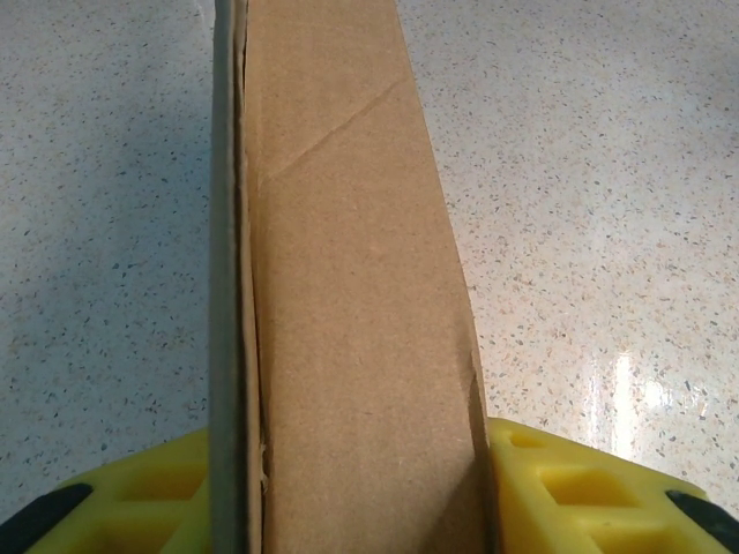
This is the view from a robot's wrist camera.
- the box @ x=348, y=290 depth: 0.088 metres
- camera-to-point at x=361, y=366 distance: 0.081 metres
- camera-to-point at x=321, y=456 distance: 0.073 metres
- the point at x=394, y=420 depth value: 0.077 metres
- the point at x=515, y=459 distance from lens: 0.072 metres
